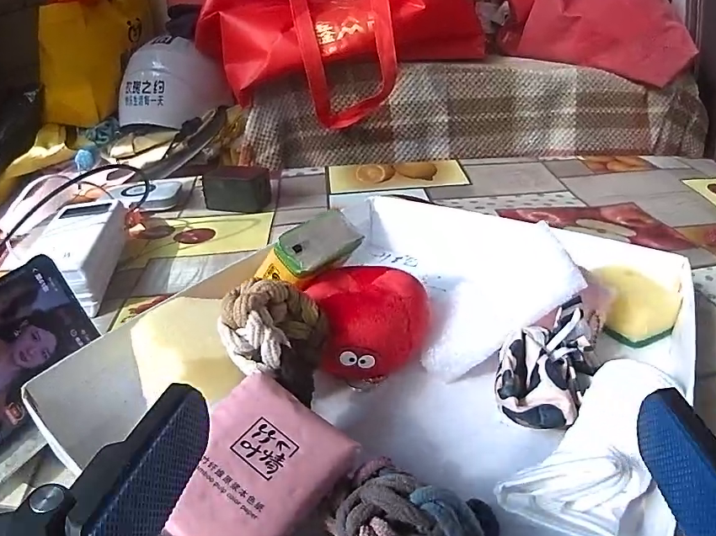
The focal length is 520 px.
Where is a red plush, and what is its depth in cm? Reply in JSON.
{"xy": [375, 310], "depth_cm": 24.1}
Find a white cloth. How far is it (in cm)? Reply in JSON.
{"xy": [580, 492], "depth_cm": 15.8}
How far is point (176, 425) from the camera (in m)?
0.09
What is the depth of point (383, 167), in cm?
60.3
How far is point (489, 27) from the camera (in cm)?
86.2
